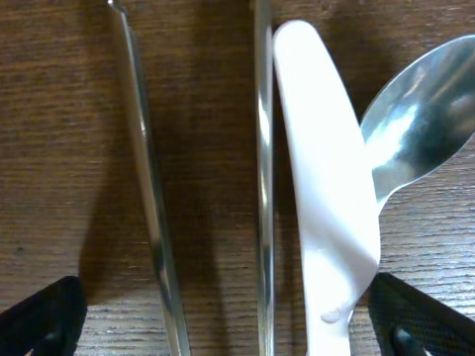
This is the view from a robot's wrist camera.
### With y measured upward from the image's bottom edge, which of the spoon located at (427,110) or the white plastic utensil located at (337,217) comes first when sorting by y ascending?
The white plastic utensil

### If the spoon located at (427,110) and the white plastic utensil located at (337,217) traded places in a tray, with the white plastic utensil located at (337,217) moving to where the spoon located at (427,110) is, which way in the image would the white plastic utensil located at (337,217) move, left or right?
Right

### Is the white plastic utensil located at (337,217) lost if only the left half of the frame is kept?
Yes

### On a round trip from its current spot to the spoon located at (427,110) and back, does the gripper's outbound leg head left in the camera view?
No

